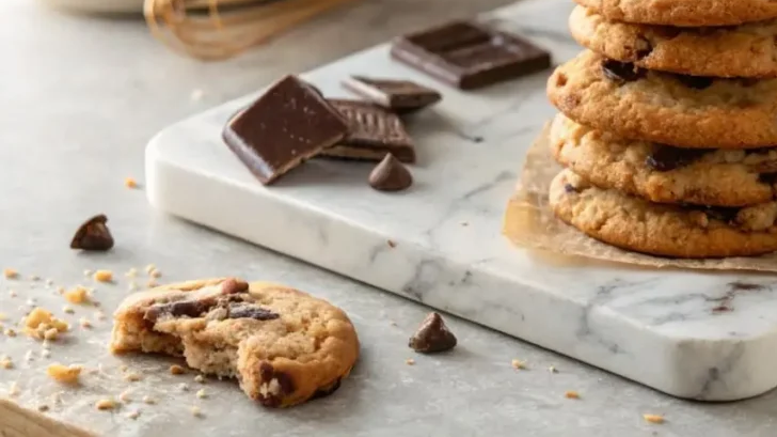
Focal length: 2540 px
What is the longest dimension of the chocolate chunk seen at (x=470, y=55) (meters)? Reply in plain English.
It comes to about 0.051 meters.
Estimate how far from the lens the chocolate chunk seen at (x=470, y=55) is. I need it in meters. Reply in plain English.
Estimated at 0.815 meters.
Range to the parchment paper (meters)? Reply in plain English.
Around 0.677 meters.
